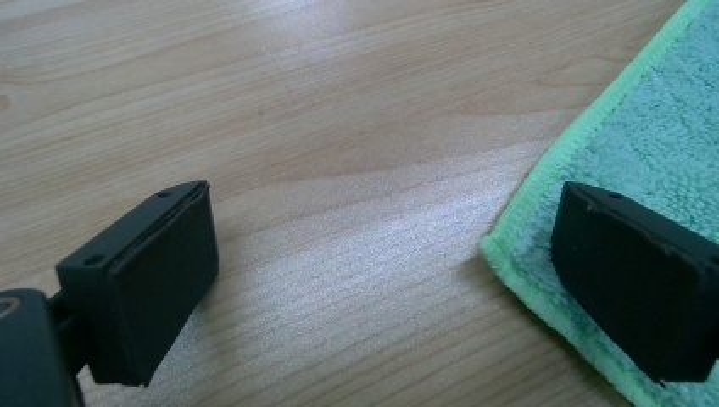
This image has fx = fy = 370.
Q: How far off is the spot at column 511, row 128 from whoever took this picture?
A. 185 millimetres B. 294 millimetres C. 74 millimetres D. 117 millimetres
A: D
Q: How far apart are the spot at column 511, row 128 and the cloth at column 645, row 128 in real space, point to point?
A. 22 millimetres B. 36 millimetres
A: B
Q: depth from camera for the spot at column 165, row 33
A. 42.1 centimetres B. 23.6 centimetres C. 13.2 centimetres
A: C
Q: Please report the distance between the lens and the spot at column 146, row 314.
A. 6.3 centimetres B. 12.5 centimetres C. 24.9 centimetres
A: A
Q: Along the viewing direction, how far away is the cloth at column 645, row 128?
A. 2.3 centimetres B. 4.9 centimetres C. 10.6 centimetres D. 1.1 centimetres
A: C
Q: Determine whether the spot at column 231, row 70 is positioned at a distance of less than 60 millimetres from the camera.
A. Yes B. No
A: B
